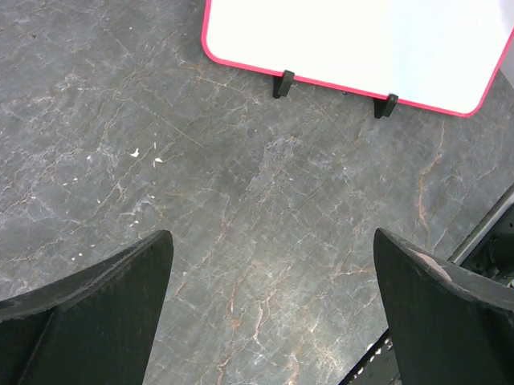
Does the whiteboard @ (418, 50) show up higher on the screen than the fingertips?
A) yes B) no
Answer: A
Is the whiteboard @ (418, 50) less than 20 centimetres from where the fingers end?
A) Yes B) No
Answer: B
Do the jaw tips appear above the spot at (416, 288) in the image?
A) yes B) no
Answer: A
